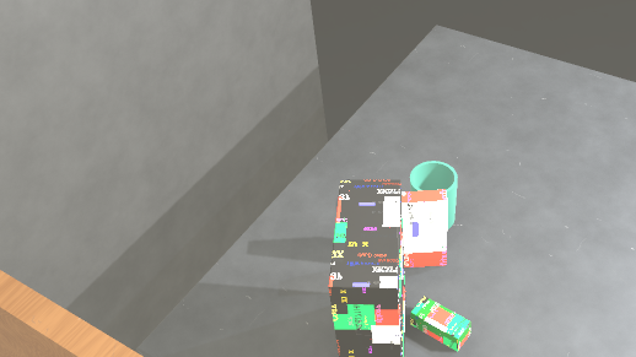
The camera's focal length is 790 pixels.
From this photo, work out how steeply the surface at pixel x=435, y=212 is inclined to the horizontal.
90°
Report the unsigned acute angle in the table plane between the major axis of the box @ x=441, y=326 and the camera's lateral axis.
39°
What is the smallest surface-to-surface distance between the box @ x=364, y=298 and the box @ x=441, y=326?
7 mm
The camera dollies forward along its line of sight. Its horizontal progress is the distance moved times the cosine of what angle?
45°
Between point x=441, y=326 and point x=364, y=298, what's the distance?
204 mm
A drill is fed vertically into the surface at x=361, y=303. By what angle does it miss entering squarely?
90°
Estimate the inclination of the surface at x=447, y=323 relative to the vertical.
89°
